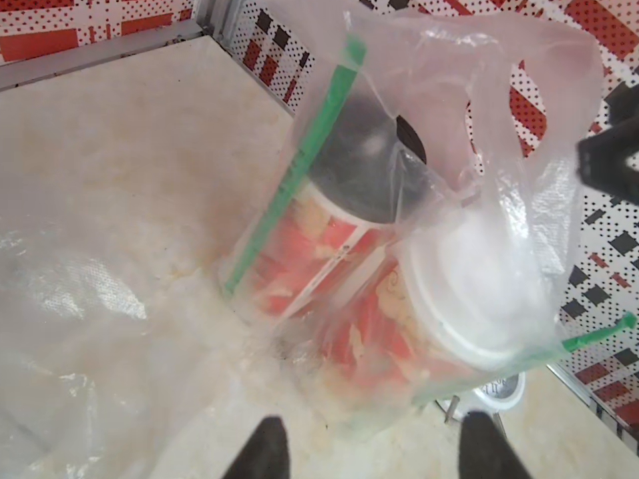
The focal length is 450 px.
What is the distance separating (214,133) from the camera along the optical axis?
461mm

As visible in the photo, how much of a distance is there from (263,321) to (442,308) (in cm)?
18.0

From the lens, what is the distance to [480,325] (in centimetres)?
22.2

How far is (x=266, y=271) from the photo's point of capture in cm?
32.2

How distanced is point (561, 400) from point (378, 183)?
13.91 inches

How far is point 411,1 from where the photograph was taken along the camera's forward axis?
44.0 centimetres

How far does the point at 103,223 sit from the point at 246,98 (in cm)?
21.2

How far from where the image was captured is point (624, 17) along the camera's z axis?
1.121 feet

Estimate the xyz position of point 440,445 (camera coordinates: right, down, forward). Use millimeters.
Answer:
(102, 157, 381)

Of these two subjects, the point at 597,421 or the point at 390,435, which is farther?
the point at 597,421

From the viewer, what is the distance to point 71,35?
1.524 feet

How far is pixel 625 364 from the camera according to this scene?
20.16 inches

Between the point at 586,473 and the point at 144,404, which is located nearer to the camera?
the point at 144,404

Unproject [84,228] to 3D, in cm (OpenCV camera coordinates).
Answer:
(-17.3, -1.0, 36.2)

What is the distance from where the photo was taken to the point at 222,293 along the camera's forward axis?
37.6 centimetres

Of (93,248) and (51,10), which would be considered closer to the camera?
(93,248)

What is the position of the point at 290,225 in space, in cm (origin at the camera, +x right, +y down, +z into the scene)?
(-1.6, -0.9, 27.7)

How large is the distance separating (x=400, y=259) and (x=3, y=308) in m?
0.254

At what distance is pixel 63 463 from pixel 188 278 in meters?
0.129

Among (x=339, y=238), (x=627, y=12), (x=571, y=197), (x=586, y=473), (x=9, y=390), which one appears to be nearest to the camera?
(x=571, y=197)

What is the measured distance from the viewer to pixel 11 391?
29.6cm

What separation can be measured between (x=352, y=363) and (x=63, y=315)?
0.633 ft

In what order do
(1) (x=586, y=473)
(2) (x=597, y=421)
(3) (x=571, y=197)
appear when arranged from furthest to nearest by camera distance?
(2) (x=597, y=421) → (1) (x=586, y=473) → (3) (x=571, y=197)
